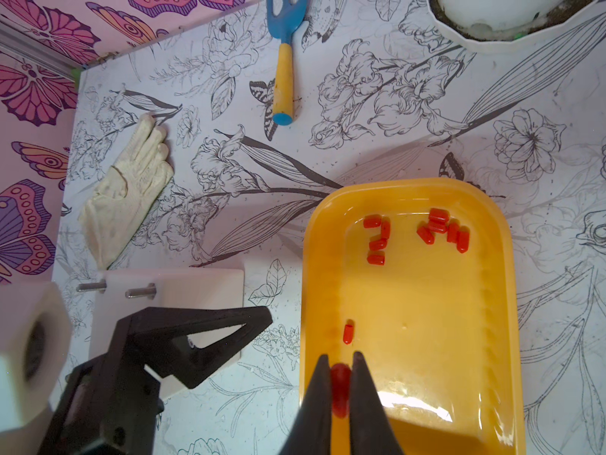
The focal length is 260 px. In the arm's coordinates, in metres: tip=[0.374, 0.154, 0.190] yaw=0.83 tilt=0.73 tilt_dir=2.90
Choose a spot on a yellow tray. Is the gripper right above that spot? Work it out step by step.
Yellow tray: pixel (430, 307)
Going straight down, the gripper lands at: (409, 305)
Gap right in the image: about 0.021 m
Gap up in the image: about 0.000 m
Image right, in the arm's axes = (cos(yaw), sin(yaw)) = (cos(0.83), sin(0.83)) = (0.675, 0.738)
Image up, in the arm's axes = (-sin(yaw), cos(yaw)) = (-0.738, 0.675)
Move = gap right * image right + gap up * image up = 0.021 * (0.675, 0.738) + 0.000 * (-0.738, 0.675) = (0.014, 0.015) m
Target = tip + move = (0.374, 0.154) + (0.014, 0.015) = (0.388, 0.169) m
Distance to move = sqrt(0.014^2 + 0.015^2) = 0.021 m
Lined up (within 0.02 m)? 0.021 >= 0.02, so no
